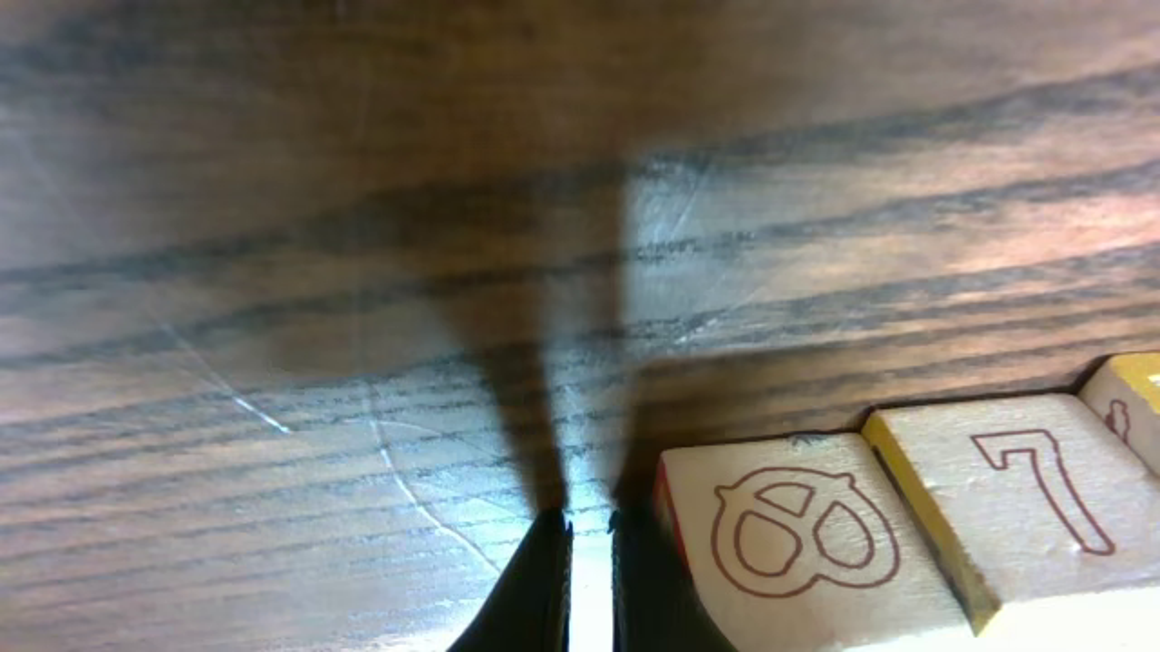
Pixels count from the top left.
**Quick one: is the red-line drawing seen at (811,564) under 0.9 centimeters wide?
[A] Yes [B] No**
[B] No

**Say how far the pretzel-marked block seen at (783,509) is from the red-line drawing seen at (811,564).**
0.8 centimeters

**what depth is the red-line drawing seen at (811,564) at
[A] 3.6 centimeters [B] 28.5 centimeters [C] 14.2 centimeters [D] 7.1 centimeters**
[D] 7.1 centimeters

